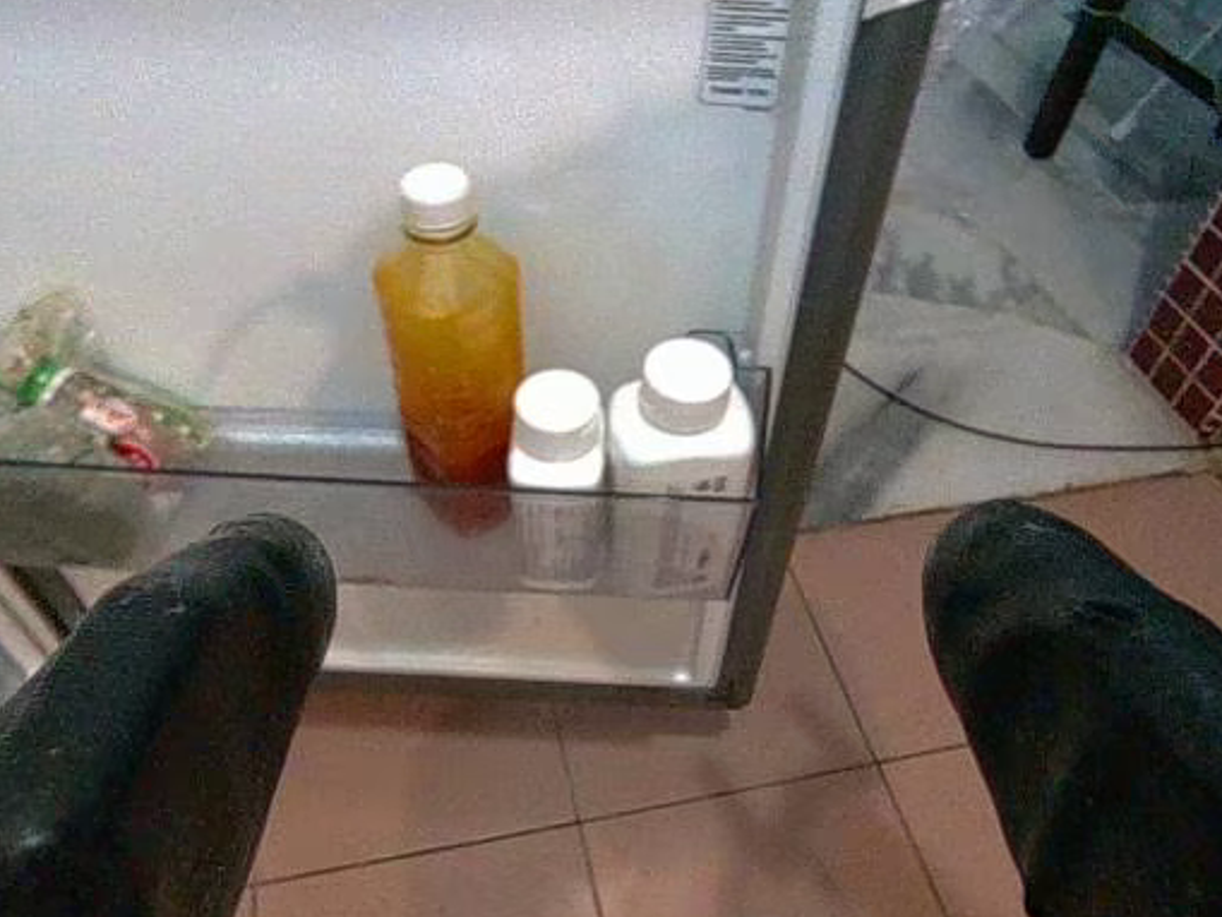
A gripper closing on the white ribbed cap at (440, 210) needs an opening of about 3 centimetres.
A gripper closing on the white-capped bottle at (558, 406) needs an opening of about 5 centimetres.
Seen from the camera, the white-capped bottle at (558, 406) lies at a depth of 45 centimetres.
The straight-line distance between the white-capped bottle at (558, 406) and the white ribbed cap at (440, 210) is 10 centimetres.
